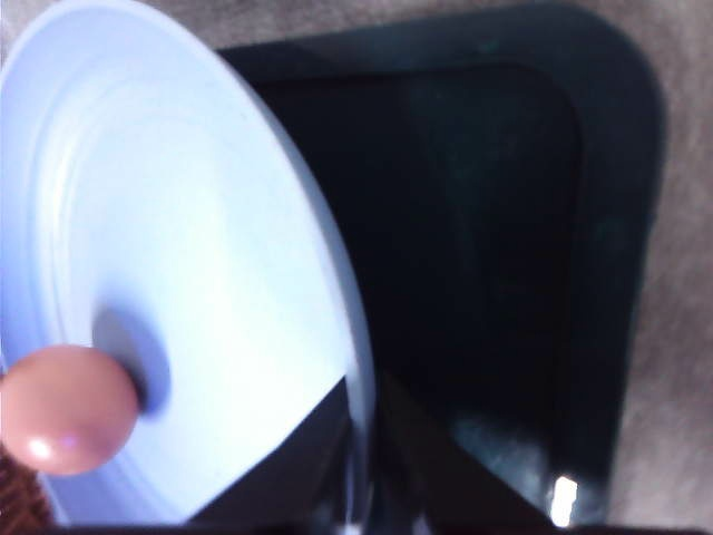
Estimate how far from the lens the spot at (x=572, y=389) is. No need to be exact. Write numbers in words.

Four inches.

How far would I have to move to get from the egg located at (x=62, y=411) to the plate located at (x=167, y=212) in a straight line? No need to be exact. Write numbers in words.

Three inches.

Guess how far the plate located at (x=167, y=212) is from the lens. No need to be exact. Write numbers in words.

Six inches.

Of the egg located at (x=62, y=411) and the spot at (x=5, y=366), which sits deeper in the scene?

The spot at (x=5, y=366).

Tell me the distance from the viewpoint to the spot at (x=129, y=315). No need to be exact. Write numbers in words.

Seven inches.

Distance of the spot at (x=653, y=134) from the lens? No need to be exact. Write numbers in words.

Three inches.

